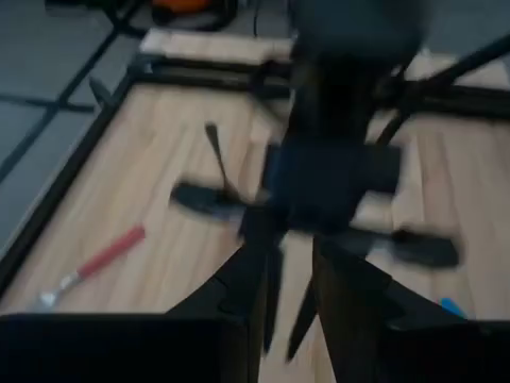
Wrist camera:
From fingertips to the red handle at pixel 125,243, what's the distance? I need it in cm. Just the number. 40.2
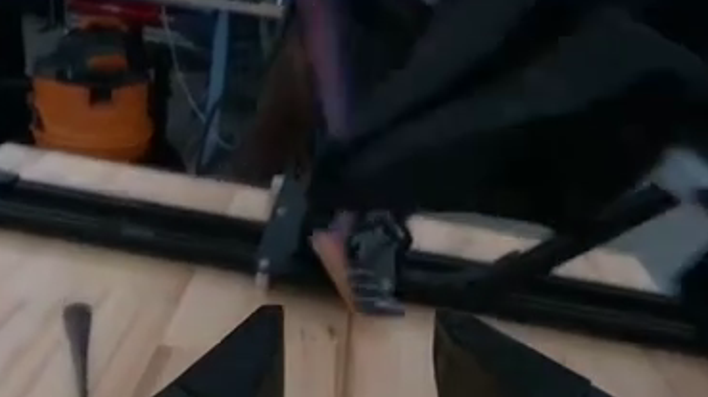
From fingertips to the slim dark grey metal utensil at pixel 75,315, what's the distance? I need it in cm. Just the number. 41.7
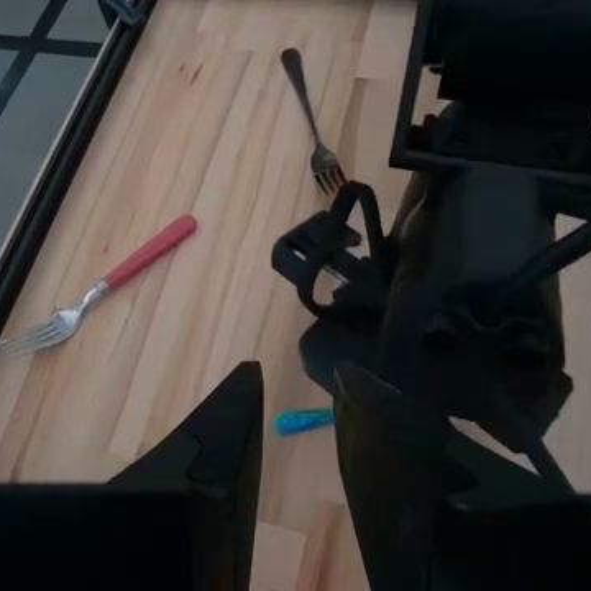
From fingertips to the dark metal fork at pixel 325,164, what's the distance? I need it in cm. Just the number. 40.3
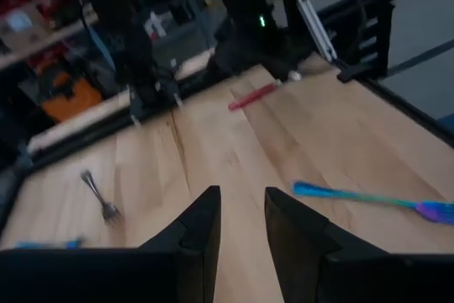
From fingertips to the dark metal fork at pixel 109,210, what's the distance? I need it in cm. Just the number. 41.2
